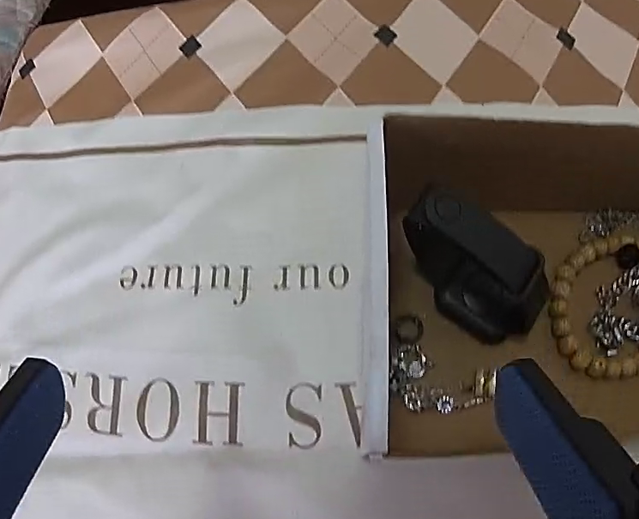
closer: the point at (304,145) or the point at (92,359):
the point at (92,359)
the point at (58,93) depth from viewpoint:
29.6cm
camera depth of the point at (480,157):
21.2cm
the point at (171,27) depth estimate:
30.9cm
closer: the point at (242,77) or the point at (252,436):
the point at (252,436)
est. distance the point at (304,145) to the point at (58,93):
16.7cm
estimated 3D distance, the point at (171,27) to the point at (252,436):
25.3cm
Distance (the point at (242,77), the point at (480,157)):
15.2cm
